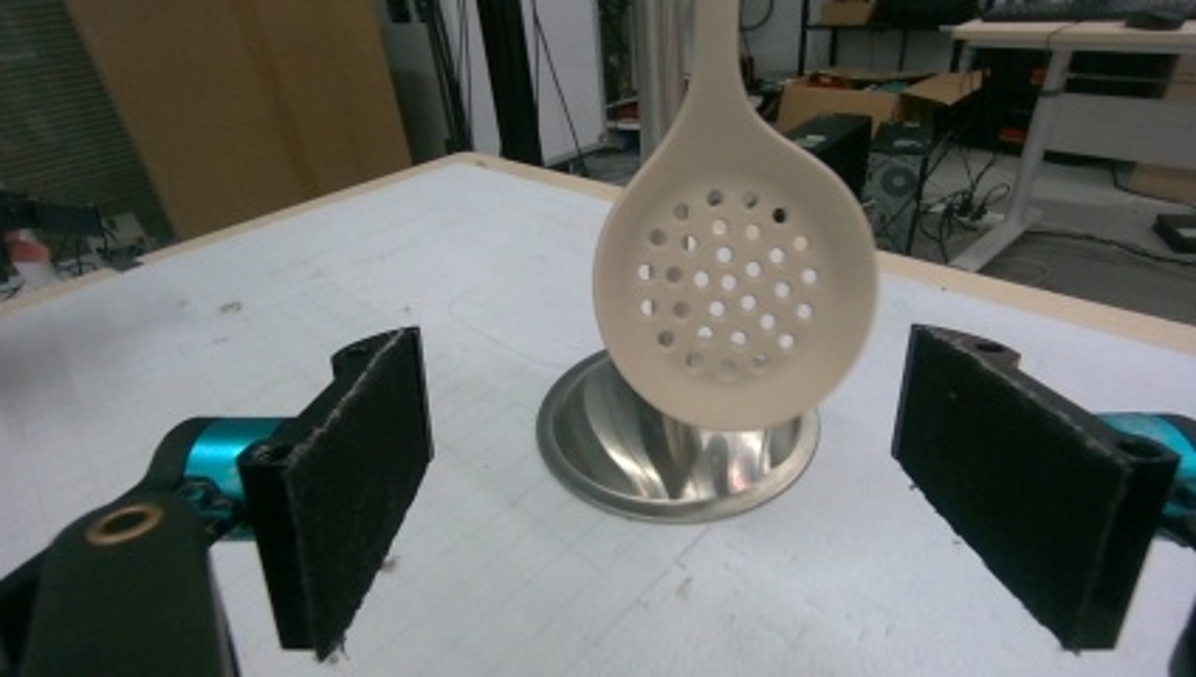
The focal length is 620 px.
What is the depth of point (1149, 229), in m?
1.79
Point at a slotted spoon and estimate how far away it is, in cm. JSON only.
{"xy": [737, 260], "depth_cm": 23.3}
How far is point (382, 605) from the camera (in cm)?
24.9
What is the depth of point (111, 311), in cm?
51.1
